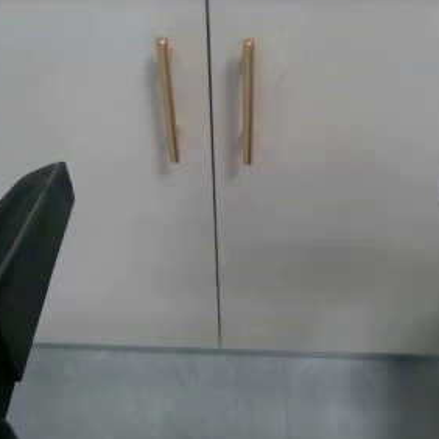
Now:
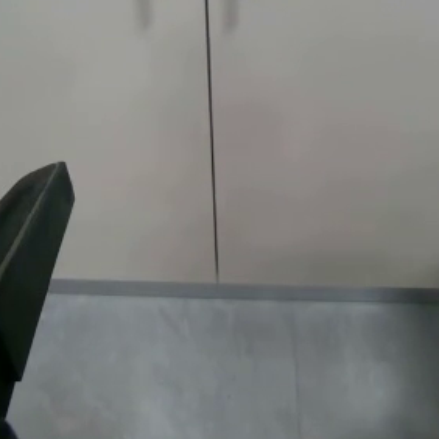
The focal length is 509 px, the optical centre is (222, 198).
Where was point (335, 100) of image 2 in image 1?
[317, 221]
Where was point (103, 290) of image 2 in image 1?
[121, 347]
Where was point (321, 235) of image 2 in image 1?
[308, 313]
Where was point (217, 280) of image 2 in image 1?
[219, 346]
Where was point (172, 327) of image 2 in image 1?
[180, 382]
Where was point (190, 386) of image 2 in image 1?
[197, 436]
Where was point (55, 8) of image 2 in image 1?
[91, 161]
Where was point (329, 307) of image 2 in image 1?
[317, 363]
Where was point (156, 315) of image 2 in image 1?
[167, 370]
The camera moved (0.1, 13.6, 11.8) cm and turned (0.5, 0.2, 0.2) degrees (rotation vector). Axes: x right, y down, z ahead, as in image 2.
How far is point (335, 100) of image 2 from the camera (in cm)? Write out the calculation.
Same point in image 1: (317, 221)
Lens distortion: small
With the camera's turn undone = (317, 221) rotated by (-0.5, -0.2, -0.2) degrees = (315, 225)
Shift in y = 225 - 100 = 125 px
Pixels from centre = 225 - 198 = 27 px
Depth = (focal length * move down - pixels from centre * move ahead) / shift = (509 * 13.6 - 27 * 11.8) / 125 = (6922.4 - 318.6) / 125 = 6603.8 / 125 = 52.8 cm
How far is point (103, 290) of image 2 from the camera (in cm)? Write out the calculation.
Same point in image 1: (121, 347)
Lens distortion: small
With the camera's turn undone = (121, 347) rotated by (-0.5, -0.2, -0.2) degrees = (119, 352)
Shift in y = 352 - 290 = 62 px
Pixels from centre = 352 - 198 = 154 px
Depth = (focal length * move down - pixels from centre * move ahead) / shift = (509 * 13.6 - 154 * 11.8) / 62 = (6922.4 - 1817.2) / 62 = 5105.2 / 62 = 82.3 cm
